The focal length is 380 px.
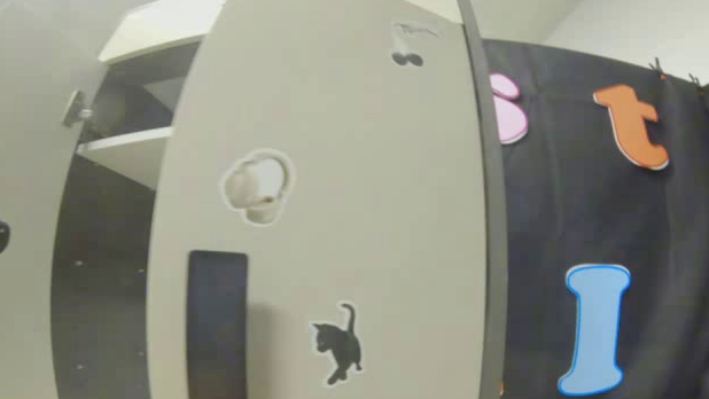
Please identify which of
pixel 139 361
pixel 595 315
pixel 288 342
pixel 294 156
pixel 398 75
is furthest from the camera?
pixel 595 315

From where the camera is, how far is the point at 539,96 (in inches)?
30.81

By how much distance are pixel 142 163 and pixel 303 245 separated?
1.288 feet

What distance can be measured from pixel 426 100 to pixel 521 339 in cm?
55.7

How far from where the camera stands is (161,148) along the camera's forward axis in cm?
46.4

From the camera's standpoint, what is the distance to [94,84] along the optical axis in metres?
0.41

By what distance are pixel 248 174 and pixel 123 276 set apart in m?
0.41

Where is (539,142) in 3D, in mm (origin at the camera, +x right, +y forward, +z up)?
(400, 740, 163)

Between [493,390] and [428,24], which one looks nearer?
[493,390]

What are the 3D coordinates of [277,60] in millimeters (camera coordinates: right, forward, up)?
(-60, 273, 130)

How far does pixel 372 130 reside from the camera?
0.29 meters

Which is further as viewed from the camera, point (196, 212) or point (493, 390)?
point (493, 390)

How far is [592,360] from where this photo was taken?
563 mm

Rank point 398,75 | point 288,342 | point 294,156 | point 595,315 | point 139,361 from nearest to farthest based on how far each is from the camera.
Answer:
point 288,342 < point 294,156 < point 398,75 < point 139,361 < point 595,315

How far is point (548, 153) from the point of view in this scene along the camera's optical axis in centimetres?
72.8

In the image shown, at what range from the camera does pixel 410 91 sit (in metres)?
0.31

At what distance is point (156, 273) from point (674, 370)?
0.96 meters

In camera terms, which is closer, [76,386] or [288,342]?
[288,342]

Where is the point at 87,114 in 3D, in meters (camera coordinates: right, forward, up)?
(-0.359, 0.401, 0.162)

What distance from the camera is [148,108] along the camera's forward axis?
554mm

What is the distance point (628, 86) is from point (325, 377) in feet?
3.47

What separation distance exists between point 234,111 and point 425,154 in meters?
0.15

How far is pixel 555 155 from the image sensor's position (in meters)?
0.72
